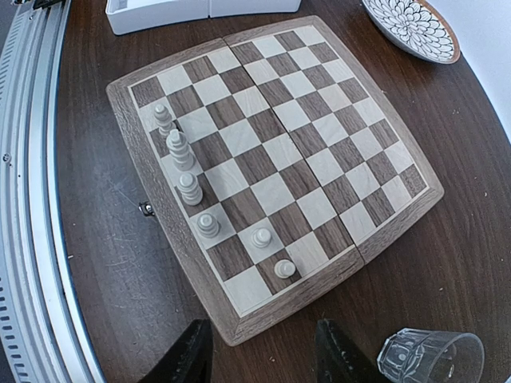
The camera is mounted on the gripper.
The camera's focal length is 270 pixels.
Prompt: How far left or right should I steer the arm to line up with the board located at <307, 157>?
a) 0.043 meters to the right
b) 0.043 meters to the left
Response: a

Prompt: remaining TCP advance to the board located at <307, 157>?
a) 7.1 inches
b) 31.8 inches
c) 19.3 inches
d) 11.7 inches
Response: a

